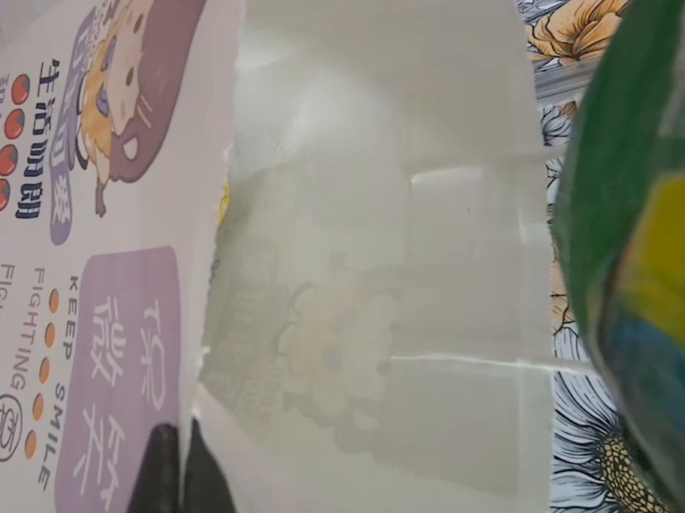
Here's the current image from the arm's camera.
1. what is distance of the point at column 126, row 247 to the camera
Measured from the camera, the point at column 126, row 247 is 11.3 centimetres away.
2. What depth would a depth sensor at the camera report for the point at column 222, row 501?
The photo places the point at column 222, row 501 at a depth of 7.8 centimetres.
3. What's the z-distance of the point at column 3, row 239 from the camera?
Along the camera's viewing axis, the point at column 3, row 239 is 16.7 centimetres out.
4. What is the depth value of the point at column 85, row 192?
The distance between the camera and the point at column 85, row 192 comes out to 13.2 centimetres.
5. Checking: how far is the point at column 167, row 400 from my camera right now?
The distance between the lens and the point at column 167, row 400 is 9.3 centimetres.
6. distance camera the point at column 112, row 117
The distance from the camera to the point at column 112, row 117 is 12.6 centimetres.
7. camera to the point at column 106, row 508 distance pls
The depth of the point at column 106, row 508 is 10.8 centimetres.
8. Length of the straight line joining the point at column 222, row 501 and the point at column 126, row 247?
distance from the point at column 222, row 501 to the point at column 126, row 247 is roughly 5.9 centimetres
